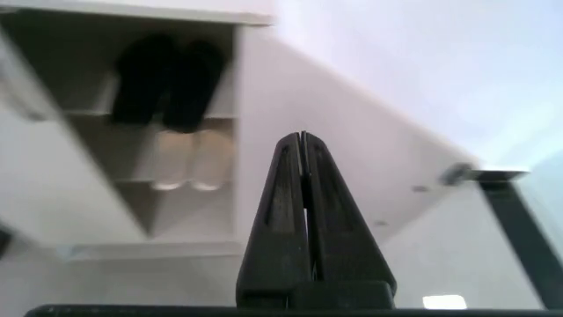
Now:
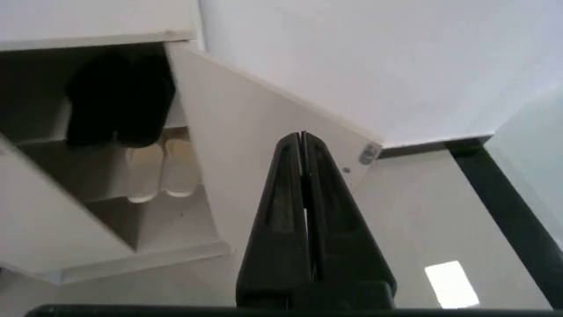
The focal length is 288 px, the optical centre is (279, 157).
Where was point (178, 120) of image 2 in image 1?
[221, 110]
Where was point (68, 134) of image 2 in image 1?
[113, 109]
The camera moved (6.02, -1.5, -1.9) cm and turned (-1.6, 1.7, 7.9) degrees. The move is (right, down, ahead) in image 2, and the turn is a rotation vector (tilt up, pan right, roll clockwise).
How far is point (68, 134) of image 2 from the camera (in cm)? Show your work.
Match in image 1: (113, 109)
Lens distortion: small
Corrected for the turn = (113, 109) rotated by (1.6, -1.7, -7.9) degrees = (95, 124)
Parallax in x = 95 − 68 = 27 px
Pixels from centre = 95 − 279 = -184 px
Depth = (focal length × move right − pixels from centre × move ahead) ÷ parallax = (288 × 6.02 − (-184) × (-1.9)) ÷ 27 = (1733.76 − 349.6) ÷ 27 = 1384.16 ÷ 27 = 51.3 cm
